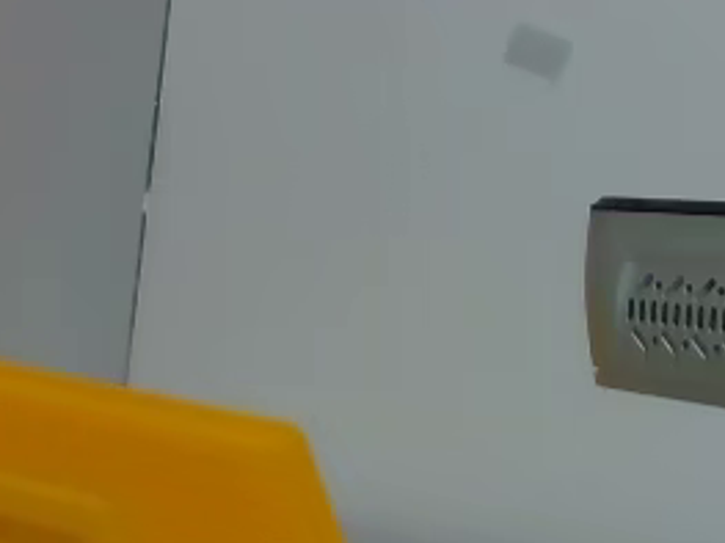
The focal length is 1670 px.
Which one's further back, pixel (4,197) or pixel (401,522)? -> pixel (401,522)
Distance from pixel (373,423) to pixel (4,197) in cm? Digits only. -> 23.9
Pixel (56,141) is how far from the camera in cm? Digits only. -> 80.5
Distance of pixel (478,175) from the lens in cm? Digits only. -> 85.9
